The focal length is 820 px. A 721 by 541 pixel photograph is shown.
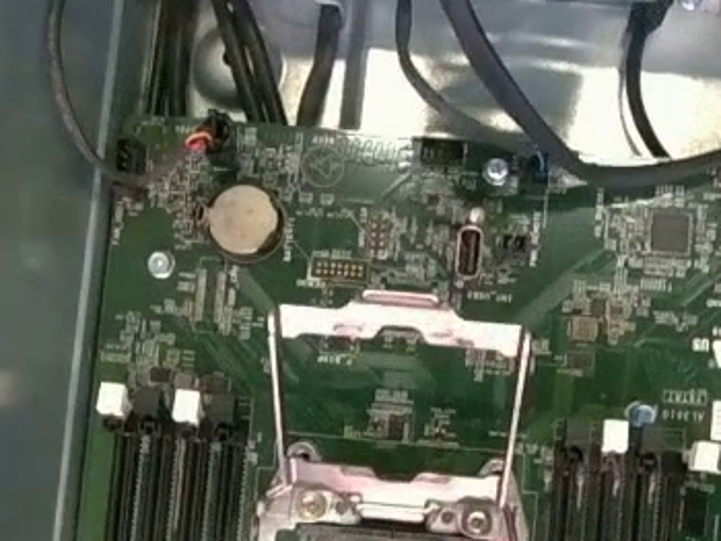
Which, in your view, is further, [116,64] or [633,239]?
[116,64]

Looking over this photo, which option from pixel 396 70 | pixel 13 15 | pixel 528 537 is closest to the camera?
pixel 13 15

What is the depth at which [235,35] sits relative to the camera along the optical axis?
0.867 ft

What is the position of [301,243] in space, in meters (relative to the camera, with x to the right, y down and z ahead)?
(-0.016, -0.007, 0.242)

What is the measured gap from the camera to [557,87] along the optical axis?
25.7 centimetres

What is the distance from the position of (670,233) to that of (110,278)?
16.3 centimetres

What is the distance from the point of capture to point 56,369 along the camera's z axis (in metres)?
0.227

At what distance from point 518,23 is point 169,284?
13.4 cm

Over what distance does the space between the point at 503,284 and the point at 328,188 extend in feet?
0.191

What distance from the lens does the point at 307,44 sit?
0.271 m

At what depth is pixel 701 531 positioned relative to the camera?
19.6cm

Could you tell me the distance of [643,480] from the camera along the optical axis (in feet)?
0.707

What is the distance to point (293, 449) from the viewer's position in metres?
0.231

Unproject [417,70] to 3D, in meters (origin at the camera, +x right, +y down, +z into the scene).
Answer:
(0.017, -0.057, 0.243)

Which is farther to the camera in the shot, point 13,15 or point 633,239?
point 633,239

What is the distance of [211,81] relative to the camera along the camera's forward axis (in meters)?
0.270

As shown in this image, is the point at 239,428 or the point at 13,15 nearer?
the point at 13,15

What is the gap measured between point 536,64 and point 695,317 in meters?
0.093

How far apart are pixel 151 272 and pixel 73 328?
2.7 centimetres

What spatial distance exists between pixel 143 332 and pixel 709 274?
16.4 centimetres

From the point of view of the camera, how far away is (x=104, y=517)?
0.763 ft

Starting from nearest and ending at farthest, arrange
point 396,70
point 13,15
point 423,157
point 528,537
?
1. point 13,15
2. point 528,537
3. point 423,157
4. point 396,70

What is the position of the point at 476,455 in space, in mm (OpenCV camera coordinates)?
(33, 53, 227)
